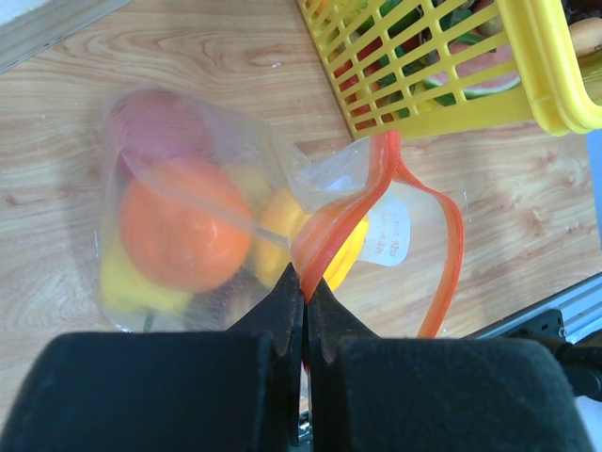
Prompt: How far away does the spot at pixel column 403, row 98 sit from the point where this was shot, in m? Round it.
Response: Depth: 0.30 m.

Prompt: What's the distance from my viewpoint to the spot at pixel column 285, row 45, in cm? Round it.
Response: It's roughly 37 cm from the lens.

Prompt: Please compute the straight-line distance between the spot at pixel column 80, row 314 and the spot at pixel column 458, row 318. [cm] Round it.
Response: About 42 cm apart.

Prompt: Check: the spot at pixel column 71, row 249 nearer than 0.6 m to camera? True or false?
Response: true

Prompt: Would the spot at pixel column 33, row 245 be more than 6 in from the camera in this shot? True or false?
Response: true

